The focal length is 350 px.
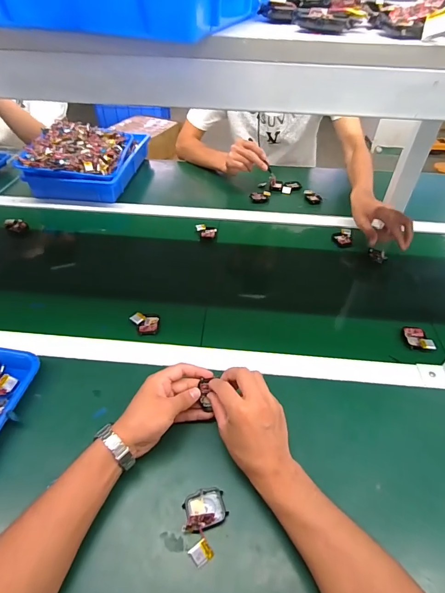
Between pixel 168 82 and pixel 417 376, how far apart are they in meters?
0.523

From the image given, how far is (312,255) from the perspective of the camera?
1.229m

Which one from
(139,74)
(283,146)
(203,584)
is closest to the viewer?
(139,74)

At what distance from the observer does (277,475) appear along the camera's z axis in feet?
1.248

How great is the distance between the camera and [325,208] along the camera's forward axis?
34.25 inches

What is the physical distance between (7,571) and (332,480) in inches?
14.13

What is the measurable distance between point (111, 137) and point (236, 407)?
0.886 meters

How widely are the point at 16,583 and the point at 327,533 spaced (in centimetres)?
29.1

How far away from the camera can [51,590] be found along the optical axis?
33.5 centimetres

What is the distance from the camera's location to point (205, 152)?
3.366 ft

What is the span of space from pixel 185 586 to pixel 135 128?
255.9 centimetres

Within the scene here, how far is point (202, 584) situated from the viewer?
14.06 inches

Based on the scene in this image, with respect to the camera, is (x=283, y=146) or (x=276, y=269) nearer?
(x=283, y=146)

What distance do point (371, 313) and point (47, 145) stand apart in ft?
3.212

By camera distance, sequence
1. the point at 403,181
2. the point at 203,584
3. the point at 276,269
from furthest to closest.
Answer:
the point at 276,269 > the point at 403,181 > the point at 203,584

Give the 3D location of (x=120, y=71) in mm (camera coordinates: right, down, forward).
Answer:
(-87, -193, 296)

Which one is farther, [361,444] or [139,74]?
[361,444]

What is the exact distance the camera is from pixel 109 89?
307mm

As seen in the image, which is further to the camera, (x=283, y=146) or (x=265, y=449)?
(x=283, y=146)

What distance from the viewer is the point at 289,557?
0.373 metres

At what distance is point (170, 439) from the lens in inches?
18.02

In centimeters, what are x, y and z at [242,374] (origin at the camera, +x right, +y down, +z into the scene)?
(2.5, 9.4, 41.6)

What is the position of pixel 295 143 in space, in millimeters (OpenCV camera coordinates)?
(224, -471, 1062)
